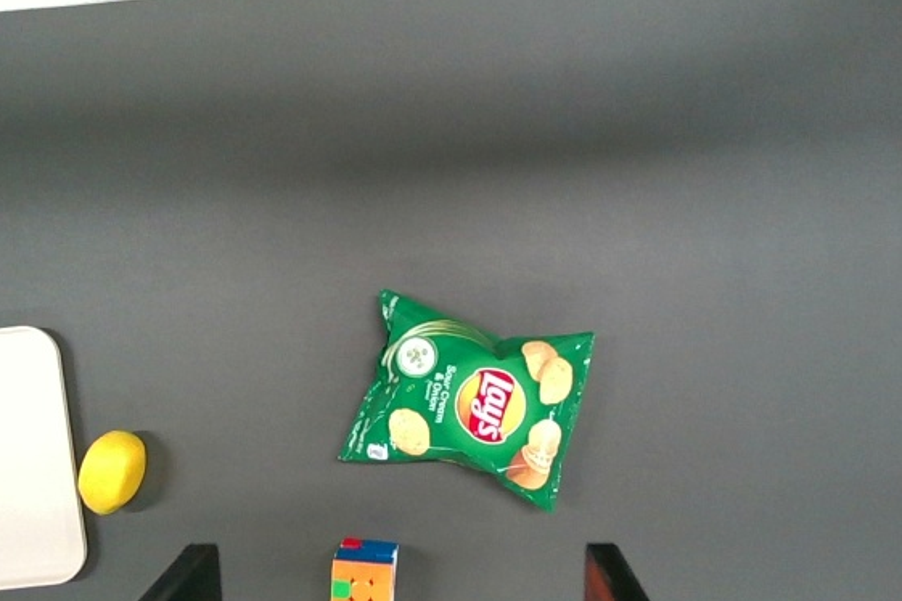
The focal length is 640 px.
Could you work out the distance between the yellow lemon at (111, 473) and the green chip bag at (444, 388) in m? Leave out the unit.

0.313

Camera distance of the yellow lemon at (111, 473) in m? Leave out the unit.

0.581

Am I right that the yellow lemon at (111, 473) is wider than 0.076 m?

No.

